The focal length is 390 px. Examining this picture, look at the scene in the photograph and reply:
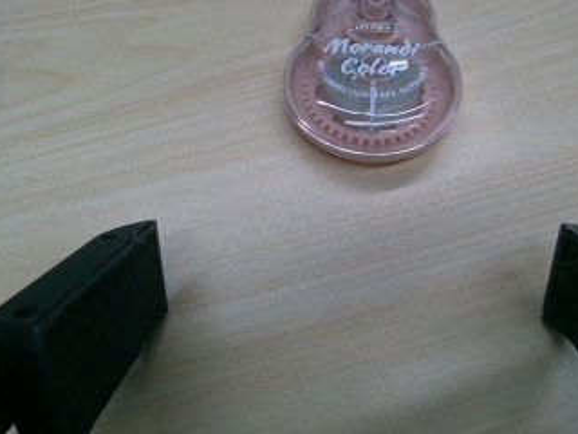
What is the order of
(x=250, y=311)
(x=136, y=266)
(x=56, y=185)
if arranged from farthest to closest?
(x=56, y=185) > (x=250, y=311) > (x=136, y=266)

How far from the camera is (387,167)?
0.113m

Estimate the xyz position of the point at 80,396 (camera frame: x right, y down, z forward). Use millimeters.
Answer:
(-33, 28, 64)

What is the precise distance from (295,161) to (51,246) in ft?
0.231

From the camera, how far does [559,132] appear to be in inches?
4.48

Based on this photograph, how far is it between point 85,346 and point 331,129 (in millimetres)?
80

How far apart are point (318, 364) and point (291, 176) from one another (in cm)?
5.2

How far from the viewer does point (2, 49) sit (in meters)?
0.147

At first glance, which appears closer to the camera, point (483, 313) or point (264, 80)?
point (483, 313)

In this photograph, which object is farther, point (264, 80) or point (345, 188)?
point (264, 80)

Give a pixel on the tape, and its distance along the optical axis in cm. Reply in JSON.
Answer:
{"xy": [371, 93], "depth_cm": 10.6}

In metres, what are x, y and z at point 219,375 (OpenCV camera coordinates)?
(-0.016, 0.037, 0.092)

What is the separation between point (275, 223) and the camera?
10.8 cm

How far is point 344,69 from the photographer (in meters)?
0.109

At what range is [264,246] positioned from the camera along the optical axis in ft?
0.345

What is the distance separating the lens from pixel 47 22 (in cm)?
15.2

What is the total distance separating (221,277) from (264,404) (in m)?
0.032

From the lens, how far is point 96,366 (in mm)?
68
